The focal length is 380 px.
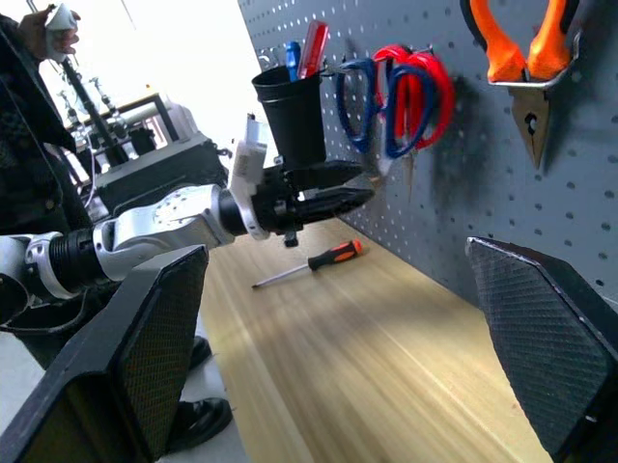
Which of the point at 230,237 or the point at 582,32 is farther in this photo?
the point at 230,237

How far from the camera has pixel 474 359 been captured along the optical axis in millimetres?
373

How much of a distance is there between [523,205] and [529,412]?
264 mm

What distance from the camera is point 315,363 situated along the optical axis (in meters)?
0.434

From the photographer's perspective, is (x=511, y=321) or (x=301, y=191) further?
(x=301, y=191)

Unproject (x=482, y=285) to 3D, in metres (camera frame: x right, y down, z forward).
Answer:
(0.046, 0.014, 0.098)

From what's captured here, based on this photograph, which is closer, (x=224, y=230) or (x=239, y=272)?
(x=224, y=230)

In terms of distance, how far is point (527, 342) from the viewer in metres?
0.077

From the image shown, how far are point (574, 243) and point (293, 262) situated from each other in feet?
1.354

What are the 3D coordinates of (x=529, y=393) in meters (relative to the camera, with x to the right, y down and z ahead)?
(0.046, 0.033, 0.077)

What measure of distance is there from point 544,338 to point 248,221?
12.59 inches

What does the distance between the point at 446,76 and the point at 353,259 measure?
0.325m

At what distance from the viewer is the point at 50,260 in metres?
0.364

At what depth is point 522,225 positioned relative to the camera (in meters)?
0.312

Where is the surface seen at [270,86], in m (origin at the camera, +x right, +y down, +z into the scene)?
(-0.038, -0.159, 0.418)

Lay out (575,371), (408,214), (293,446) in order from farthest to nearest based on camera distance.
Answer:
(408,214) → (293,446) → (575,371)

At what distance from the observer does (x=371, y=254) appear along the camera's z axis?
0.576m

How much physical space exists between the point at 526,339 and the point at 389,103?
0.287 m

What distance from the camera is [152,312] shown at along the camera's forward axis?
69 millimetres

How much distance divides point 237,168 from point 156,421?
299 mm

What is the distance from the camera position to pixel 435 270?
0.470 meters

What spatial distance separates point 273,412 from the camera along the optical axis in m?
0.399

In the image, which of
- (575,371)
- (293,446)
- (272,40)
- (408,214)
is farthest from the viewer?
(272,40)
